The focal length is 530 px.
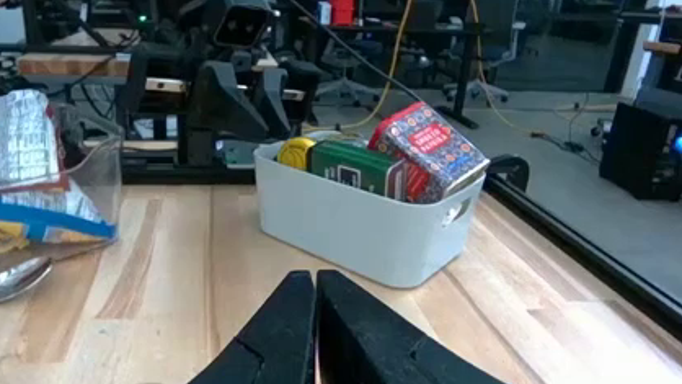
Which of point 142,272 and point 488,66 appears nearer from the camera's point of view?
point 142,272

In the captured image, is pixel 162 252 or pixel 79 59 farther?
pixel 79 59

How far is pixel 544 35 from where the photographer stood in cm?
528.2

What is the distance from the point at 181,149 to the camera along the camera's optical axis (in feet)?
2.137

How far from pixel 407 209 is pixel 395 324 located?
35.0 centimetres

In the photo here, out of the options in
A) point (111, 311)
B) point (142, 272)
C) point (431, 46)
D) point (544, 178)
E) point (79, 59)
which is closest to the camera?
point (111, 311)

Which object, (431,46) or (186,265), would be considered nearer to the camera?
(186,265)

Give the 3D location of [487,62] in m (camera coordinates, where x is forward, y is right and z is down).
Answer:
(4.889, 1.262, -1.129)

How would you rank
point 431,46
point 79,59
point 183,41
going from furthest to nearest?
point 431,46
point 79,59
point 183,41

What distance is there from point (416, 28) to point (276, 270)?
4.058 metres

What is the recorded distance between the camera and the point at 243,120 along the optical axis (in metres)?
0.436

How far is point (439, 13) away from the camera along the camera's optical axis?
4.281m

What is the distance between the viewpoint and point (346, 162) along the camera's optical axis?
451 millimetres

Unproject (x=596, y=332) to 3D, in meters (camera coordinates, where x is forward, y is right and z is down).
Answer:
(0.433, 0.196, 0.109)

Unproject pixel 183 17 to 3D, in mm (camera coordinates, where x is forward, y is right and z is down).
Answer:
(474, -144, -159)

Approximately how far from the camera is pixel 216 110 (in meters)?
0.446

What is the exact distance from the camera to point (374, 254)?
1.511 feet

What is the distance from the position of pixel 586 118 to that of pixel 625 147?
171.3 centimetres

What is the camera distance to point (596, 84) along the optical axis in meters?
5.473

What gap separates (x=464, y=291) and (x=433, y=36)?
4.249 m

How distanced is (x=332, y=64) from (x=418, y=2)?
1020mm

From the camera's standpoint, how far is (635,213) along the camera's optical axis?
10.158 ft

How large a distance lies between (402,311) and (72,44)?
1.707 meters
